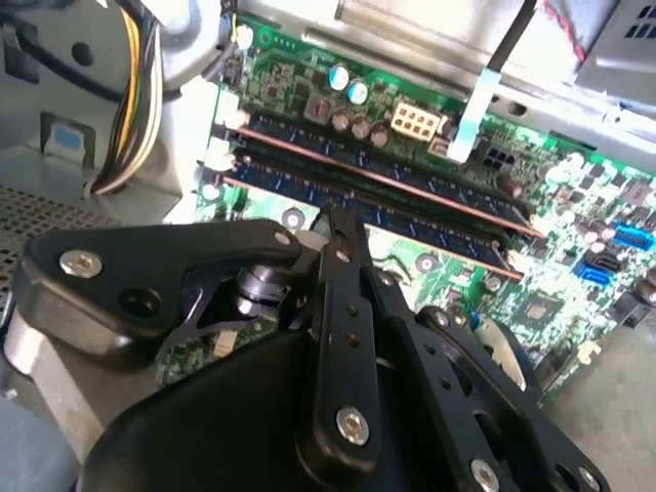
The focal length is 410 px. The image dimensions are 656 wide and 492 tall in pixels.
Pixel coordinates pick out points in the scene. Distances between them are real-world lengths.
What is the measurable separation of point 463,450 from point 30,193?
0.647 ft

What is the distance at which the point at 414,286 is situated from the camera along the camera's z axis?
224mm

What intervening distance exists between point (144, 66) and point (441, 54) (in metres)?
0.132

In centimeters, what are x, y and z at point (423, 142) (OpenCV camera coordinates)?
(4.4, -4.6, 18.2)

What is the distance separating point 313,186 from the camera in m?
0.182

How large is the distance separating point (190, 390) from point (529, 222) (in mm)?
165

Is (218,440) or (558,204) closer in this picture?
(218,440)

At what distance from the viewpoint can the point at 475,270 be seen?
0.218 meters

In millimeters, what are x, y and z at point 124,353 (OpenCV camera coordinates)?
(-32, 17, 64)

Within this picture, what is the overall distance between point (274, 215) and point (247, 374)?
0.142 metres

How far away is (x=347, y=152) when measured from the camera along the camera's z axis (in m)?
0.174

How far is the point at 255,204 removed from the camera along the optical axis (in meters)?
0.205

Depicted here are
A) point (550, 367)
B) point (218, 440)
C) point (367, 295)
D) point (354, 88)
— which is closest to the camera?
point (218, 440)

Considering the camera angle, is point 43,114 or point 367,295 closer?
point 367,295

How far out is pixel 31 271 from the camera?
63 millimetres

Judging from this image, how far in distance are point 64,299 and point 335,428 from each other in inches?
1.81

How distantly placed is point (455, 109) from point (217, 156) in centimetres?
10.7

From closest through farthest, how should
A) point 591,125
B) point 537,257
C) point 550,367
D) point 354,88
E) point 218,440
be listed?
1. point 218,440
2. point 354,88
3. point 591,125
4. point 537,257
5. point 550,367

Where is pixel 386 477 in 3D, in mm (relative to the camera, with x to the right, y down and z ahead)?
(10, 37, 64)

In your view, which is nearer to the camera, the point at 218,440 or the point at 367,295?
the point at 218,440

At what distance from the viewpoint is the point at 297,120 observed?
0.181 metres

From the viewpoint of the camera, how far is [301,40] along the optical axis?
0.558 ft

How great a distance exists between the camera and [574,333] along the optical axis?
0.770ft
